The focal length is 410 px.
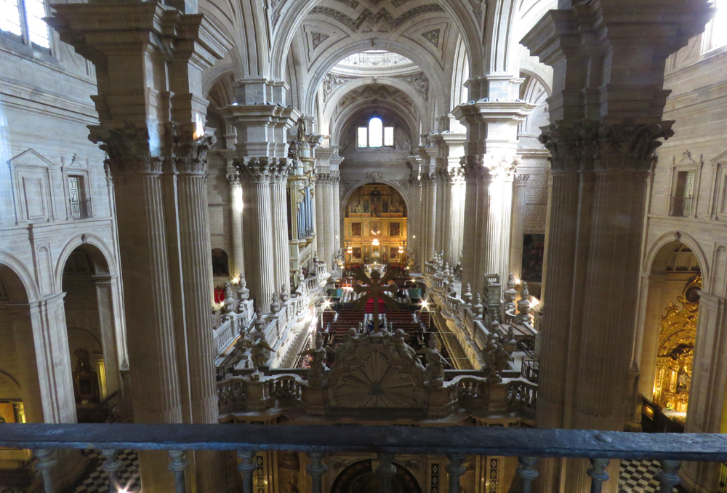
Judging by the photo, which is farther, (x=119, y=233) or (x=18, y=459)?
(x=18, y=459)

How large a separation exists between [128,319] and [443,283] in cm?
1122

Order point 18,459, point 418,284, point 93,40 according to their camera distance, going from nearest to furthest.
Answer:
point 93,40
point 18,459
point 418,284

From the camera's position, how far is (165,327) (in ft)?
17.0

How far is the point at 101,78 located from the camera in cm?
467

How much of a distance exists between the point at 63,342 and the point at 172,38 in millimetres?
6982

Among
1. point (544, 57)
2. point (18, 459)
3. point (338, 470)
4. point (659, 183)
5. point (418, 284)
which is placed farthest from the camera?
point (418, 284)

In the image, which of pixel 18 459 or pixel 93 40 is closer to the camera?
pixel 93 40

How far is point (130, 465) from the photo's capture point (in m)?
8.95

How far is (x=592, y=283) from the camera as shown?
5.17 metres

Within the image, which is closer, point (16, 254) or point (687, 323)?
point (16, 254)

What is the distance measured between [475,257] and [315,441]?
9856 mm

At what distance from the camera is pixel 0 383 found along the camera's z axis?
8.64 metres

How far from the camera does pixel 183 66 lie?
505 cm

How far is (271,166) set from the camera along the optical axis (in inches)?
432

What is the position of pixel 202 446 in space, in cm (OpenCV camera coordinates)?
(-63, 78, 159)

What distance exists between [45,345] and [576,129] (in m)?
9.90

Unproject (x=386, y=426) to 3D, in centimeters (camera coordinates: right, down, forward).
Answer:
(9, 74, 167)

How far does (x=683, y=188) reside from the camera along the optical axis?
9.22m

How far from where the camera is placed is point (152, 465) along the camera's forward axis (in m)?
5.17

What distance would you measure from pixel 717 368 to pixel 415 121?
21504 millimetres

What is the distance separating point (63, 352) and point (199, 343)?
16.4ft

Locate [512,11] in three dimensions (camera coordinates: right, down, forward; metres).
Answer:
(3.53, -5.54, 9.62)
